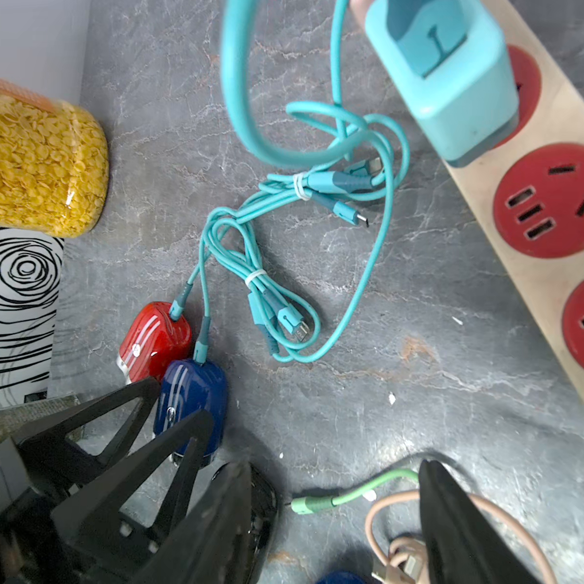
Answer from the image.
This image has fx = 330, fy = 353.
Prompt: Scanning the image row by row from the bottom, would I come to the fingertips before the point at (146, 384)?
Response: yes

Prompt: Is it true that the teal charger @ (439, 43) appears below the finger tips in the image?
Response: no

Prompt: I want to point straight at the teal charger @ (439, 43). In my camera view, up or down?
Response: up

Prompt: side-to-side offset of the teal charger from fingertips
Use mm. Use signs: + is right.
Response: 24

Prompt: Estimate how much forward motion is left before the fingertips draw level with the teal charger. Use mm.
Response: 31

